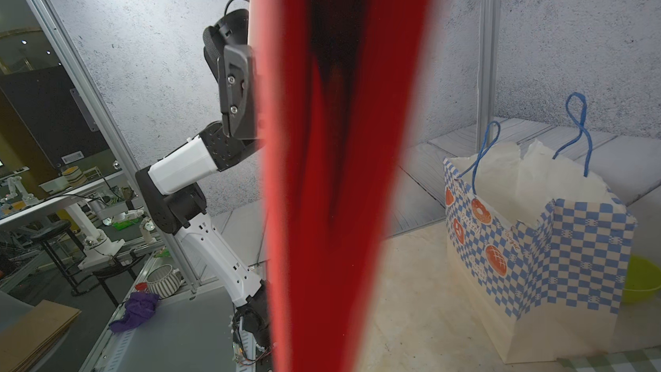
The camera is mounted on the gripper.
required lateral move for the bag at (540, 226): Right
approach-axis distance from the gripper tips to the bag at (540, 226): 23.7 centimetres
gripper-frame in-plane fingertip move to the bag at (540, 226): Right 30.8 centimetres, then down 8.5 centimetres
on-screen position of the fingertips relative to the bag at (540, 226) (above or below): Below
